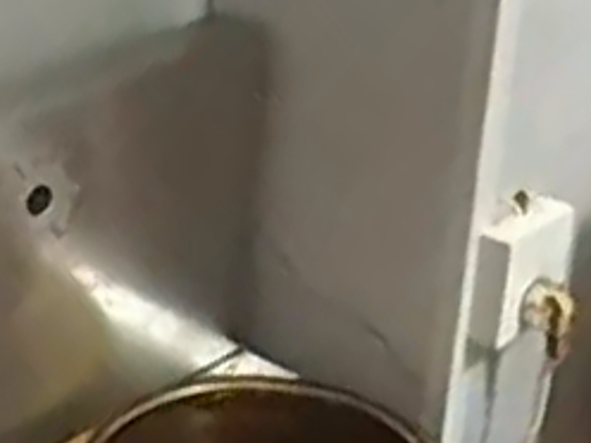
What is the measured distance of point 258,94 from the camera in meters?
1.134

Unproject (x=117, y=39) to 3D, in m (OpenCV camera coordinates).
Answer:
(-0.137, -0.141, 1.146)

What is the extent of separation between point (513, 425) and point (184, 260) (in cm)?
29.7

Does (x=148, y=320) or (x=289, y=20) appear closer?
(x=289, y=20)

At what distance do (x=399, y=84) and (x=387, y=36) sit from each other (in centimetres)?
3.6

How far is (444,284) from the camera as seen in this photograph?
1102 mm

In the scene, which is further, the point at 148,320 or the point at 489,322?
the point at 148,320

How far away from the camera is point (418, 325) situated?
1.128 metres

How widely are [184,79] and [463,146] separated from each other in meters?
0.237

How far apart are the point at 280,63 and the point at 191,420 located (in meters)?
0.288

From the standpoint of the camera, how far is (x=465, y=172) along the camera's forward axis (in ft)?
3.463

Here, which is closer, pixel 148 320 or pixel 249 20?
pixel 249 20

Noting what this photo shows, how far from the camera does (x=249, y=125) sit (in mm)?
1149

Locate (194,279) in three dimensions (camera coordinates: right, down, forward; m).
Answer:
(-0.083, 0.048, 1.214)

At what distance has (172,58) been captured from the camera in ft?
3.783

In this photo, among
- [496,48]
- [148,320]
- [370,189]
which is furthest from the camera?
[148,320]

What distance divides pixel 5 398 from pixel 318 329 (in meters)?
0.256

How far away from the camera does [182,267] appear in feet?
3.981

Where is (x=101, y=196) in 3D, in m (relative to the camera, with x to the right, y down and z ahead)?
(-0.160, -0.021, 1.210)

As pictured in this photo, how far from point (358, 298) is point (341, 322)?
28 mm

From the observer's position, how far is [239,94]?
1.142 meters

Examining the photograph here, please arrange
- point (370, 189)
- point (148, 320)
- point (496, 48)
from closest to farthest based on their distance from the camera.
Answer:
1. point (496, 48)
2. point (370, 189)
3. point (148, 320)

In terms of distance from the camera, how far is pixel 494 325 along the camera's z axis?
109.7 centimetres
